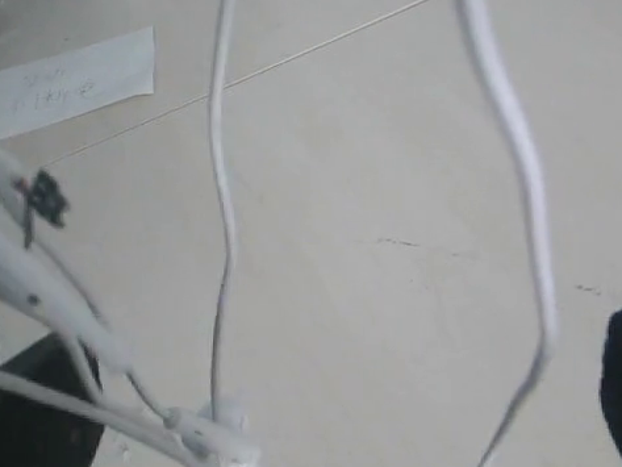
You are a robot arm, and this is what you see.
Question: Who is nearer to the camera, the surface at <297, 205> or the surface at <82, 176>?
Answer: the surface at <297, 205>

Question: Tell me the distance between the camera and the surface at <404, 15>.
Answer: 63.3 centimeters

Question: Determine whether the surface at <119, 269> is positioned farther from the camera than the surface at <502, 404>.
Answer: yes

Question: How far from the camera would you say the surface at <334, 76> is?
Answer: 58.9 centimeters

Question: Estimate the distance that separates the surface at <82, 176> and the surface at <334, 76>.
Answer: 24.0 centimeters

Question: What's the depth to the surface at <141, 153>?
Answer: 57.6 centimeters

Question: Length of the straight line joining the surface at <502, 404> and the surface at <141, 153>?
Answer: 37.3 centimeters

